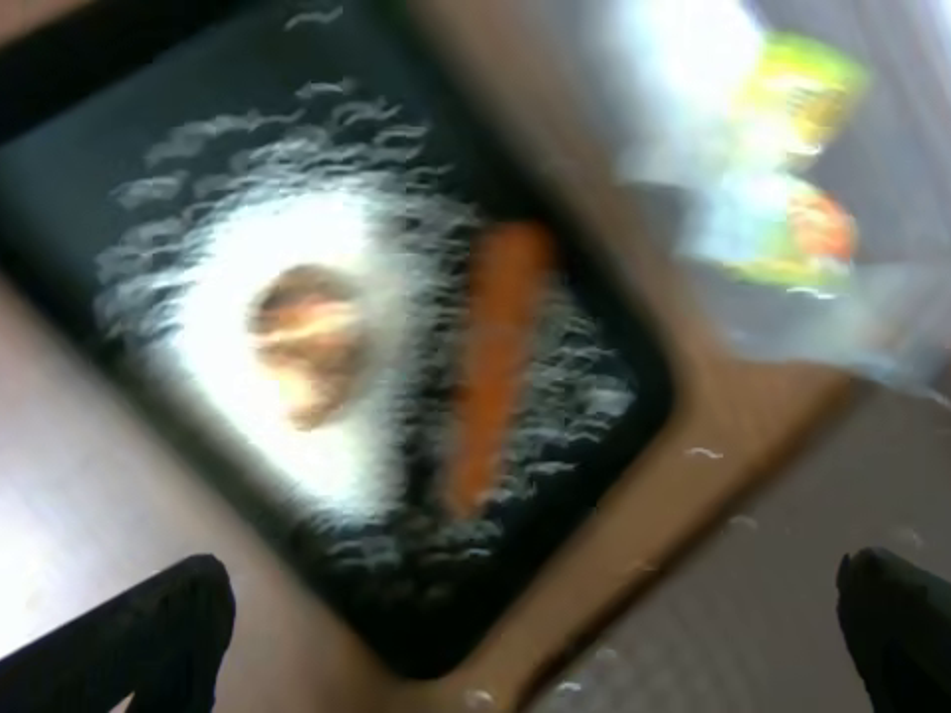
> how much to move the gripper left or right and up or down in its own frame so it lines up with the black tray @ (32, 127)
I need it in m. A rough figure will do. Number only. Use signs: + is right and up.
-0.18, 0.05
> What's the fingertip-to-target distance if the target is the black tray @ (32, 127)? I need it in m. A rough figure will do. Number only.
0.26
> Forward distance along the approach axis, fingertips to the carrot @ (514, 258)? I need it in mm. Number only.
207
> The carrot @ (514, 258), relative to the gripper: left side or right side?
left
